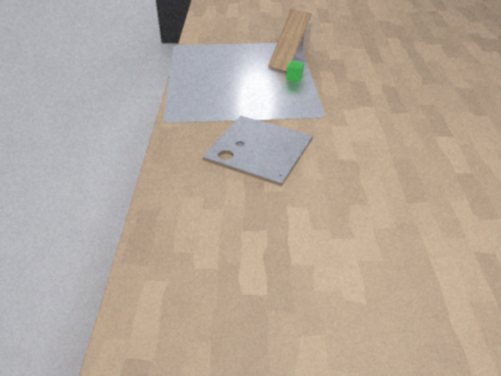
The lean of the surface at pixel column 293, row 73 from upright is 1°.
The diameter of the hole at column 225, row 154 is 0.029 meters.
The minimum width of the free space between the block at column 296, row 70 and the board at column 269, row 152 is 0.191 meters.
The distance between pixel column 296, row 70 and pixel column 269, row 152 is 0.287 meters.
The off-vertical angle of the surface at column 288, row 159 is 90°.
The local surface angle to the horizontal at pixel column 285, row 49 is 43°.
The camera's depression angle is 43°.
